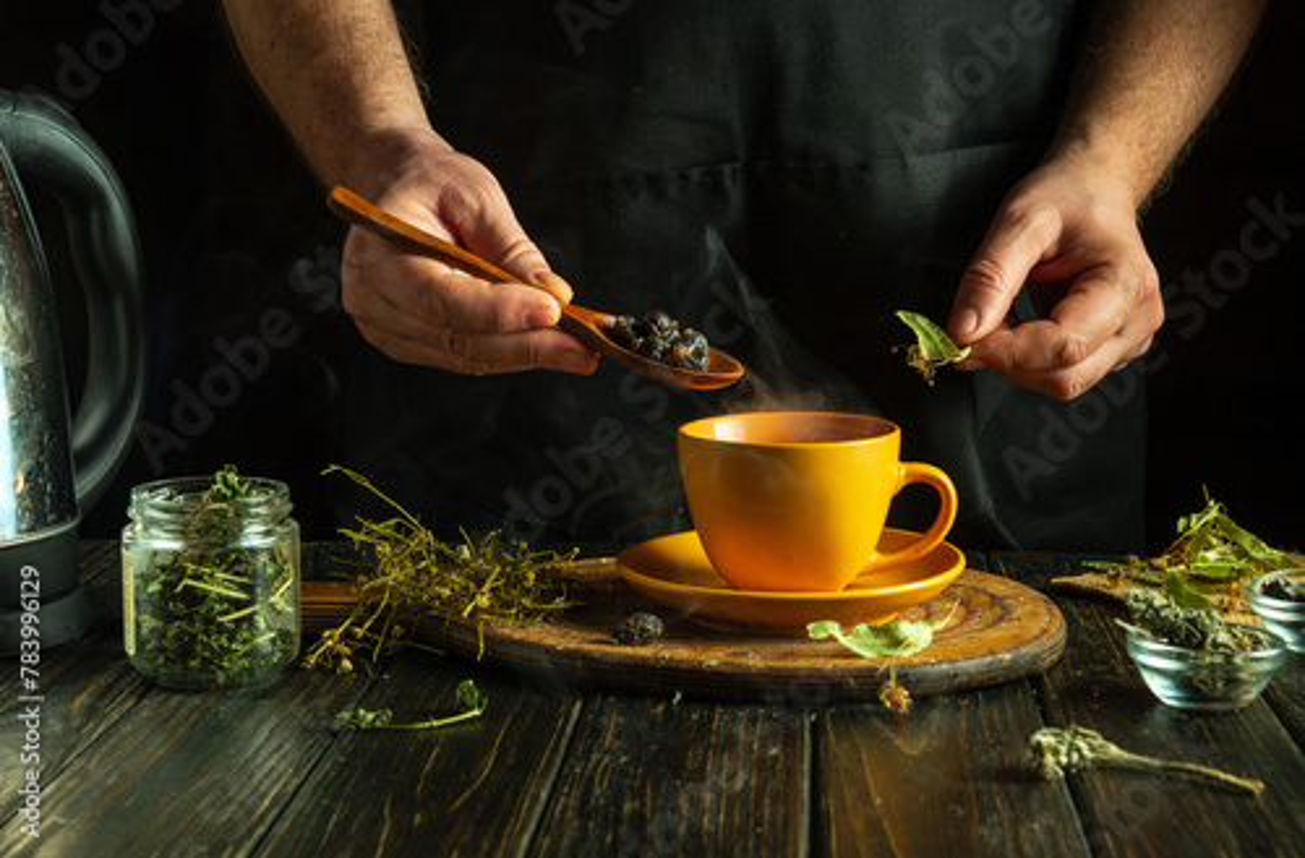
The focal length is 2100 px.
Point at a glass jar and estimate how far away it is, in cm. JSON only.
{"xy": [210, 580], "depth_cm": 86.4}
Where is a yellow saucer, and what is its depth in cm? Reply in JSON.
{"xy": [781, 611], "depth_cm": 89.0}
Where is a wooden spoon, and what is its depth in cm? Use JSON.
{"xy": [567, 322], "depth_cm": 102.4}
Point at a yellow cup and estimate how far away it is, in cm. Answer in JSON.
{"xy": [802, 496], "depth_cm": 90.1}
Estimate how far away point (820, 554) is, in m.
0.915
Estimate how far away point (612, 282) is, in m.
1.289
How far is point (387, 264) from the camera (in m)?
1.074
